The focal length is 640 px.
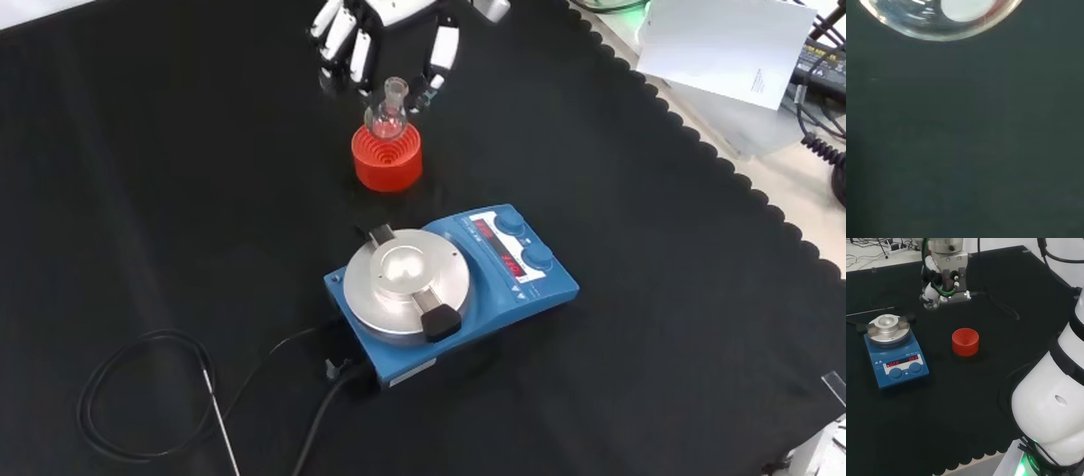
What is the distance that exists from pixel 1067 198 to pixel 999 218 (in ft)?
0.124

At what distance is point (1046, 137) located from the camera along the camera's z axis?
377mm

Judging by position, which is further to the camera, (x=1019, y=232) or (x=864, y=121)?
(x=864, y=121)

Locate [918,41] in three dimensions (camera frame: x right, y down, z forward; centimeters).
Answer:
(-3.1, -5.1, 42.6)

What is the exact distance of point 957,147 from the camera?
0.370 meters

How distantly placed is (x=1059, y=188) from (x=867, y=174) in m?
0.103

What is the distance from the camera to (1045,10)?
17.68 inches

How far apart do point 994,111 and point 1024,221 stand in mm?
76

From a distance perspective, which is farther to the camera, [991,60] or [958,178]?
[991,60]

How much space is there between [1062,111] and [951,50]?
8.4cm

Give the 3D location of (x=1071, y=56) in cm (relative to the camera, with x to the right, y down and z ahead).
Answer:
(6.7, -4.0, 42.0)

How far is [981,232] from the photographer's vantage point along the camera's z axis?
33.5 cm

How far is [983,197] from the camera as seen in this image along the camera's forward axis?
34.9 cm

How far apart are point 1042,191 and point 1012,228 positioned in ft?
0.092

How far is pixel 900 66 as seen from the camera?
412mm

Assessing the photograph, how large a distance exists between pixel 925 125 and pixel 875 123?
0.099 feet

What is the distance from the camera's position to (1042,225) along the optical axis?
33.9 centimetres

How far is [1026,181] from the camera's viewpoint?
14.03 inches

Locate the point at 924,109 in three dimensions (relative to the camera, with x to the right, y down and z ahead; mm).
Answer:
(-24, -6, 388)

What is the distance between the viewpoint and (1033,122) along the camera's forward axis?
0.384m
